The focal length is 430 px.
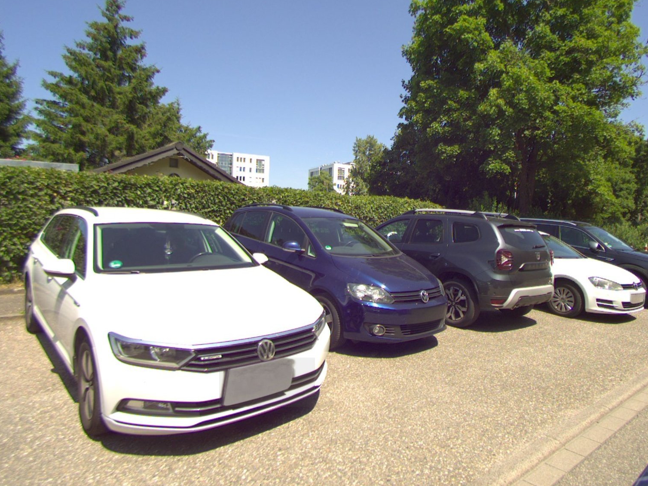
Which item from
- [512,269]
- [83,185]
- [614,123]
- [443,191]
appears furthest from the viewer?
[443,191]

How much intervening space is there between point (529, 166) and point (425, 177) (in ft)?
19.2

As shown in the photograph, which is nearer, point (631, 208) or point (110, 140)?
point (110, 140)

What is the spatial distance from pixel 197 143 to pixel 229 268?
25231mm

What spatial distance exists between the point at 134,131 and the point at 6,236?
1355cm

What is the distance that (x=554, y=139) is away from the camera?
1813 centimetres

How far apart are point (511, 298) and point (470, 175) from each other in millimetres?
16203

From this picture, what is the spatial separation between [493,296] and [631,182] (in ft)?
179

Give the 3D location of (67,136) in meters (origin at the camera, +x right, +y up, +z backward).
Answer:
(-11.16, 4.50, -18.88)

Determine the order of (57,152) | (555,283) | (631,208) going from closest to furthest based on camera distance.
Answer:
(555,283) → (57,152) → (631,208)

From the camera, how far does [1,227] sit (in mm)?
6903

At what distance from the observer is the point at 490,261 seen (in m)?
5.84

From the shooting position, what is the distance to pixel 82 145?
19240 mm

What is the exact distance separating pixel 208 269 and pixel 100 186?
16.7 feet

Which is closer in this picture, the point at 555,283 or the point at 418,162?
the point at 555,283

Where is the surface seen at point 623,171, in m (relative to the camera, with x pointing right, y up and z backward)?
(34.76, 7.94, -48.17)

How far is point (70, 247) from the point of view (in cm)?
507

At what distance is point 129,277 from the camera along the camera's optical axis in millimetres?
3275

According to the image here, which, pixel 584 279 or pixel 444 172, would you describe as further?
pixel 444 172

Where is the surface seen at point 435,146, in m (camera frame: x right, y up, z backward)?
(4.67, 3.84, -17.52)

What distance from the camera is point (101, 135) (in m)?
18.5

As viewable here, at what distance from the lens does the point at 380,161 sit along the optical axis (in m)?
26.1

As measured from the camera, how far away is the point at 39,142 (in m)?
19.9
